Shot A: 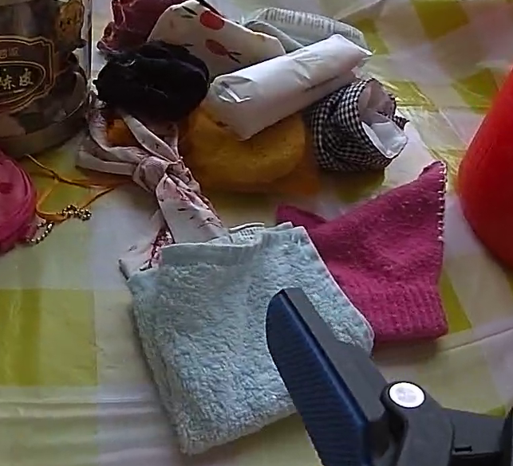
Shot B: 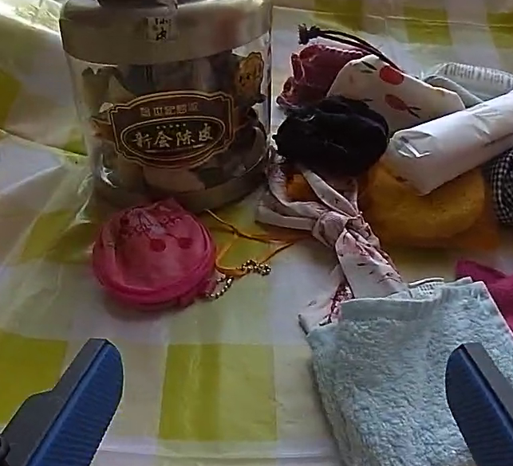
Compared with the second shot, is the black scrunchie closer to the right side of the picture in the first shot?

no

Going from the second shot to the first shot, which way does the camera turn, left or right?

right

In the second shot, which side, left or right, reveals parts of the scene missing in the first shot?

left

